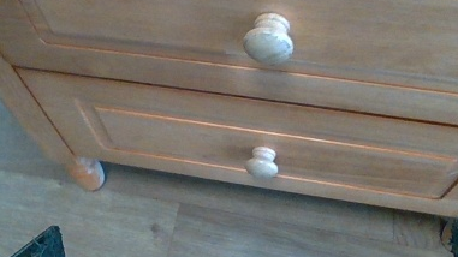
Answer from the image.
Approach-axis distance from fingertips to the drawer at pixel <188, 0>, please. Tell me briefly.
About 17.1 centimetres.
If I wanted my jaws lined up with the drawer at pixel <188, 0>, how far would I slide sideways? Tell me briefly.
It comes to 2.0 centimetres to the left.
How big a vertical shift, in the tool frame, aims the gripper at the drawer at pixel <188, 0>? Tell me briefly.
0.5 centimetres up in the tool frame.
